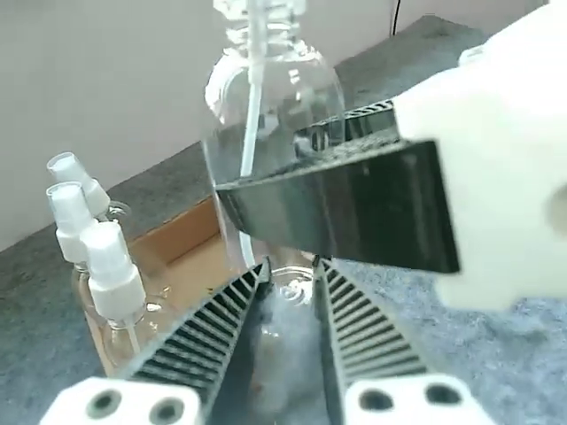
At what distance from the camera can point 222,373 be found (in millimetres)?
88

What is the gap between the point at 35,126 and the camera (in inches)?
18.27

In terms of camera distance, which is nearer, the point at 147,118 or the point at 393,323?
the point at 393,323

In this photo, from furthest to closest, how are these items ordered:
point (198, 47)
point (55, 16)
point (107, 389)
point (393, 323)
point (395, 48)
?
point (395, 48) → point (198, 47) → point (55, 16) → point (393, 323) → point (107, 389)

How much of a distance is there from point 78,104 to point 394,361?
19.64 inches

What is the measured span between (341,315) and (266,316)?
0.031m

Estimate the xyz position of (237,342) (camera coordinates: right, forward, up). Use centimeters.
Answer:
(-1.1, 10.0, -3.2)

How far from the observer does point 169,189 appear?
48.3cm

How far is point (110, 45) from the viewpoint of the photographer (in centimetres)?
46.2

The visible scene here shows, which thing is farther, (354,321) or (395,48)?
(395,48)

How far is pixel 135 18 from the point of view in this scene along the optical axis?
1.507ft

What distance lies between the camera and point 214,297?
4.39 inches

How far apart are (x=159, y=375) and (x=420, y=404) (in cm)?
5.2

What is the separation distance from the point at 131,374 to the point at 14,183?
1.623 feet

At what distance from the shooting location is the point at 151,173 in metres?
0.521

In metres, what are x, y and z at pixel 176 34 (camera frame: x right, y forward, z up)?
(-0.131, 0.496, 0.220)

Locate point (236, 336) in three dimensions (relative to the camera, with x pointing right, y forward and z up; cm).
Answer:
(-1.1, 9.9, -3.1)

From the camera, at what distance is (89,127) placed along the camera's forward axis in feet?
1.629

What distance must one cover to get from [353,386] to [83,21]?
0.486m

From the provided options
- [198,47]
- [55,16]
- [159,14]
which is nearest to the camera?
[55,16]

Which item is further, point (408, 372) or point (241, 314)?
point (241, 314)

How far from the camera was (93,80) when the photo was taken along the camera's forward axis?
0.473m

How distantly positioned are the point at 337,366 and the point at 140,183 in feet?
1.528
